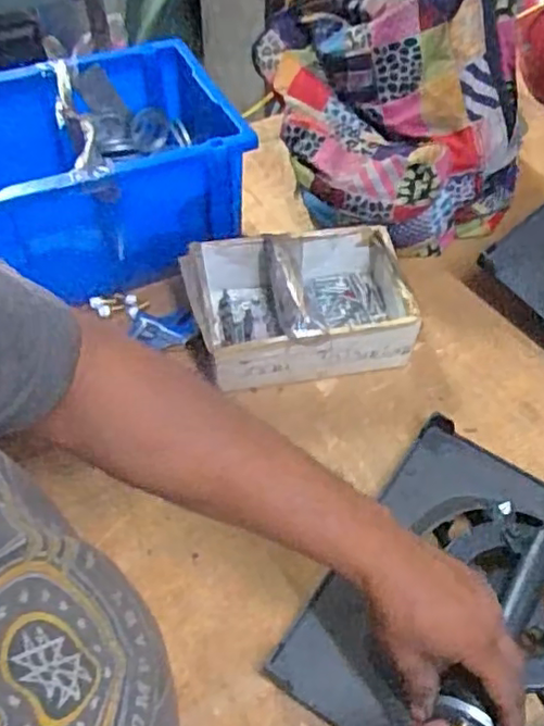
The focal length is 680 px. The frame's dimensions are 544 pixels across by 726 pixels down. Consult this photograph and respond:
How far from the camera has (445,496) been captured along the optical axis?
0.631 metres

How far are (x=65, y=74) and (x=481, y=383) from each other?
0.544 m

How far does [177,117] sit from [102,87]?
94 mm

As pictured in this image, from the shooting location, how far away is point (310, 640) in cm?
55.2

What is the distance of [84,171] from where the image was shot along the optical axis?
65.0cm

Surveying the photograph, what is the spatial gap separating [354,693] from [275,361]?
0.321 meters

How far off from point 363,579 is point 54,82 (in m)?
0.602

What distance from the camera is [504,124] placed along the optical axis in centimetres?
73.0

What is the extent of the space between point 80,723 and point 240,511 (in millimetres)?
152

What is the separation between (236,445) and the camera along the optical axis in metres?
0.423

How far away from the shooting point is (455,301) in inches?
31.95

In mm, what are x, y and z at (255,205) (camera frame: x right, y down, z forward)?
(-12, -203, 914)

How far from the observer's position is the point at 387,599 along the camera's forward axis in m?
0.427

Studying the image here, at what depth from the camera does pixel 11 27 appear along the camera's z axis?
1627 mm

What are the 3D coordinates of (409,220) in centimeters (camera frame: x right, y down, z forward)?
(16.3, -15.9, 76.3)

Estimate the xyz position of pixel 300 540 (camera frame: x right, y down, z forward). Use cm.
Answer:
(2.2, 11.5, 42.6)

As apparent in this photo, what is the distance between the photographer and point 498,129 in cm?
72.2
